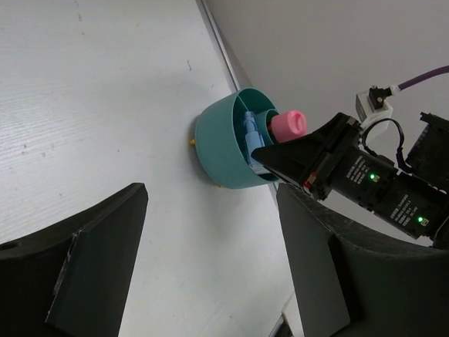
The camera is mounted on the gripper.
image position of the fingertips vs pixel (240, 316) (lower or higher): higher
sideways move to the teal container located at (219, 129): right 0.002m
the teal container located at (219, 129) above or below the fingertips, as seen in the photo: above
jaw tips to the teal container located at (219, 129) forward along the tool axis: 0.211m
